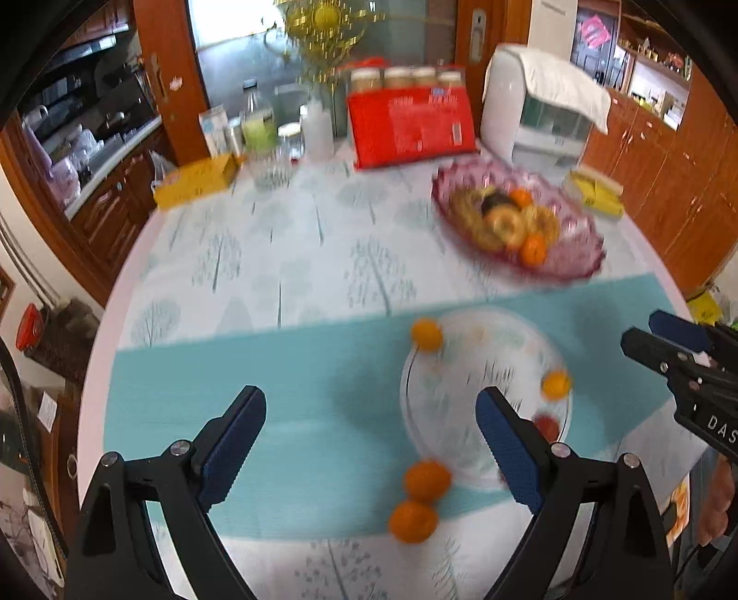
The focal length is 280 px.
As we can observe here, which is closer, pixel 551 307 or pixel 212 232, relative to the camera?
pixel 551 307

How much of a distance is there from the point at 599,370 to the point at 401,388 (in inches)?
10.47

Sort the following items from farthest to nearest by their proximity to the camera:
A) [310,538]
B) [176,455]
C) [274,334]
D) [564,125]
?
[564,125] → [274,334] → [310,538] → [176,455]

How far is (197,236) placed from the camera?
416 mm

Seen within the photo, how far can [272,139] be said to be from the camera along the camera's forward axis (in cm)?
49.6

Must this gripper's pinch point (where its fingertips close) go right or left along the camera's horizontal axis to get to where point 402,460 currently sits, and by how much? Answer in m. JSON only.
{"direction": "right", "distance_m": 0.033}

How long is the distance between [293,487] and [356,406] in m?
0.102

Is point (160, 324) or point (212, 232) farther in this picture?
point (212, 232)

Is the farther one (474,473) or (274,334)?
(274,334)

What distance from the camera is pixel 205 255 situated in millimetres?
390

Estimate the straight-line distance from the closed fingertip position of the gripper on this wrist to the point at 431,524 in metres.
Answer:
0.153

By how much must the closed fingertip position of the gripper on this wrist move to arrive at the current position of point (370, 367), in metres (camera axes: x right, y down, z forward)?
(0.004, 0.021, 0.158)

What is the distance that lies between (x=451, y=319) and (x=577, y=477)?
27.0 centimetres

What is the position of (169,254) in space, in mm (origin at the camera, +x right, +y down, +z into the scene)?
(-343, -101, 397)

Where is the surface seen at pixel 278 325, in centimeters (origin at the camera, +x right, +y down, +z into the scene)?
(-10.3, 1.4, 31.8)

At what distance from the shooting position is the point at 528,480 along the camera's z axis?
0.062 metres

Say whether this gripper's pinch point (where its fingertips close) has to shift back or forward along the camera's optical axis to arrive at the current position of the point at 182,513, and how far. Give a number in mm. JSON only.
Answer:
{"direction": "back", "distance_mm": 88}

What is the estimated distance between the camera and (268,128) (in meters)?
0.472

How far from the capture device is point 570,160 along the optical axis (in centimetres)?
49.3

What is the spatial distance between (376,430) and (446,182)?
0.351m

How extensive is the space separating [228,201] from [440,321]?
0.443m

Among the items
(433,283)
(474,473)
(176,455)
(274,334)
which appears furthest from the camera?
(433,283)

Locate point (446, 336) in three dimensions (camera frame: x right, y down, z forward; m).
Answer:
(0.088, 0.026, 0.305)

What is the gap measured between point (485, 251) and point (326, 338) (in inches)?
7.80

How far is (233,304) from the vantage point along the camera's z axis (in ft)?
1.100

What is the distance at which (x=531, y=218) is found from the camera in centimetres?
34.1

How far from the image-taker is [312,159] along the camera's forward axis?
53.7 centimetres
